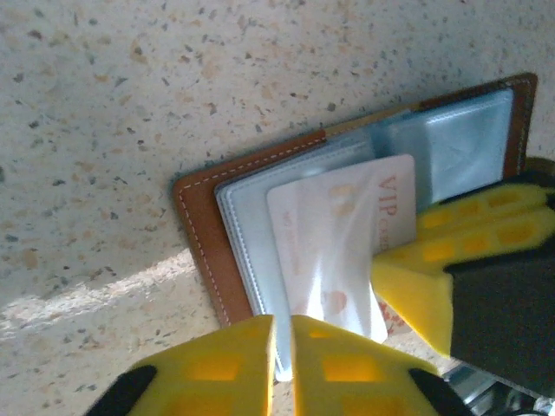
how about the brown card holder at <204, 235>, is it farther than 0.2 m from the camera no
The pale credit card at <334, 238> is how far from the camera? I need it in meters. Digits only. 0.126
Is the spot at <438, 232> more distant from the camera than 0.2 m? no
How far is the spot at <166, 119> from where the picture was taken? I need it in meters. Digits only. 0.101
Depth to the spot at <94, 235>, please. I need it in meters. Digits only. 0.100
In this picture, how far from the camera is the spot at <211, 87>? I need it in meters. Digits only. 0.104
Range to the spot at <375, 97>? I need it in meters. Digits only. 0.135
From the camera's point of view, is the spot at <94, 312> more than 0.2 m away? no
